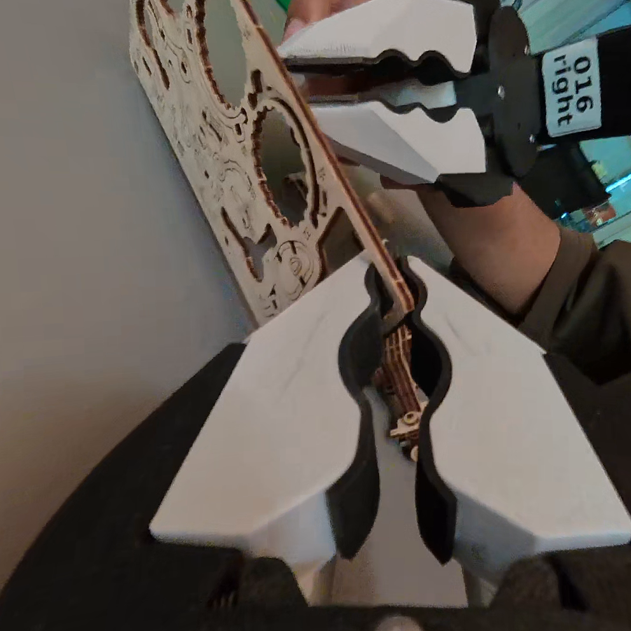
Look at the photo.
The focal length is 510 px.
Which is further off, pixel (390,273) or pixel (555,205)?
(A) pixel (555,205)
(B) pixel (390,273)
(A) pixel (555,205)
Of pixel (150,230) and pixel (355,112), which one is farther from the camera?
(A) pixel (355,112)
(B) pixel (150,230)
(B) pixel (150,230)
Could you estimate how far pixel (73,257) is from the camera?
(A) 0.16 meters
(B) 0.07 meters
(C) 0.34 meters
(A) 0.16 meters
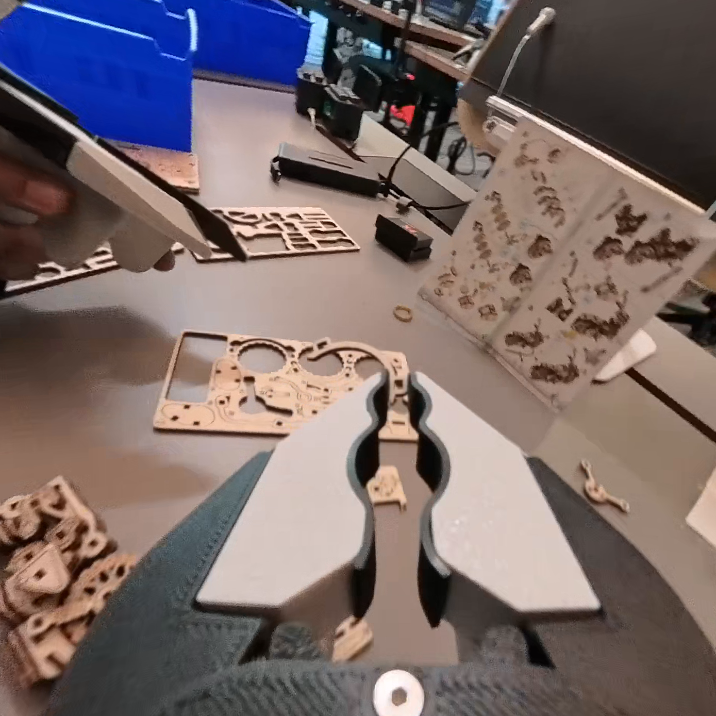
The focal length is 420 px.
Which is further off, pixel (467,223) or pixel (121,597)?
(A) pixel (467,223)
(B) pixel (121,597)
(A) pixel (467,223)
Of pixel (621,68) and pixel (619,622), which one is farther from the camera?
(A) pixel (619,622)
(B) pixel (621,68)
(B) pixel (621,68)
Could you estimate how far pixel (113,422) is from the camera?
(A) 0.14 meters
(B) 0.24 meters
(B) 0.24 meters
